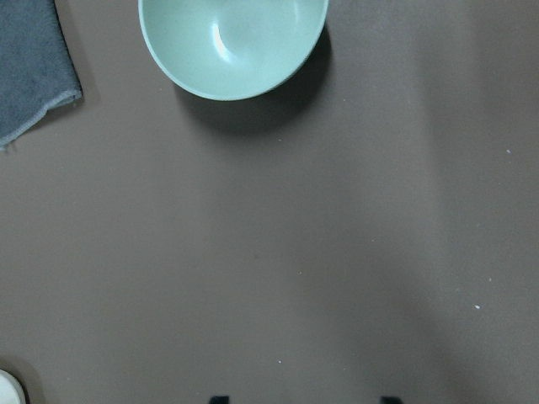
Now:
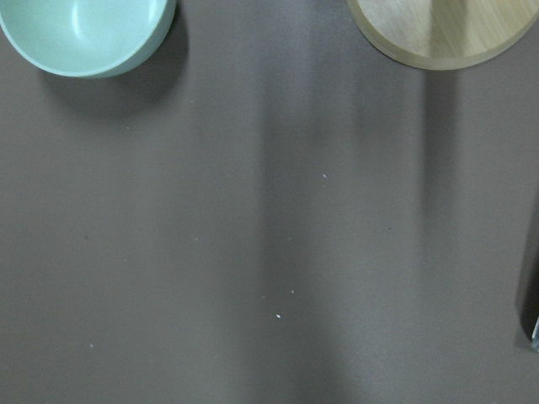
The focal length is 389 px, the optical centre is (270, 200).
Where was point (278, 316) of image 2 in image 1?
[477, 306]
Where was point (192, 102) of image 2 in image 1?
[345, 100]
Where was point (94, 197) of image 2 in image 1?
[257, 215]
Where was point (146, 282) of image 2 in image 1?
[326, 291]
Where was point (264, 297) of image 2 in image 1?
[457, 289]
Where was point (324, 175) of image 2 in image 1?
[508, 150]
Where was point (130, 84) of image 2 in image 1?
[275, 94]
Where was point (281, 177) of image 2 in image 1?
[458, 160]
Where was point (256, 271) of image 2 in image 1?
[444, 264]
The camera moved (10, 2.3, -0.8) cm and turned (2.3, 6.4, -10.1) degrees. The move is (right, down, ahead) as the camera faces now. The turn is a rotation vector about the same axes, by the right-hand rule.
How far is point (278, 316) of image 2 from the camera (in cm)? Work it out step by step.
Match in image 1: (477, 306)
Lens distortion: small
Without the rotation = (477, 306) rotated by (-2.3, -6.4, 10.1) degrees = (405, 347)
Shift in x = 405 - 278 = 127 px
Pixels from centre = 405 - 270 = 135 px
Depth = (focal length × move right - pixels from centre × move ahead) / shift = (389 × 10 - 135 × (-0.8)) / 127 = (3890 - (-108)) / 127 = 3998 / 127 = 31.5 cm
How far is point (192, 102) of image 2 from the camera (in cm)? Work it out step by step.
Match in image 1: (345, 100)
Lens distortion: small
Without the rotation = (345, 100) rotated by (-2.3, -6.4, 10.1) degrees = (315, 128)
Shift in x = 315 - 192 = 123 px
Pixels from centre = 315 - 270 = 45 px
Depth = (focal length × move right - pixels from centre × move ahead) / shift = (389 × 10 - 45 × (-0.8)) / 123 = (3890 - (-36)) / 123 = 3926 / 123 = 31.9 cm
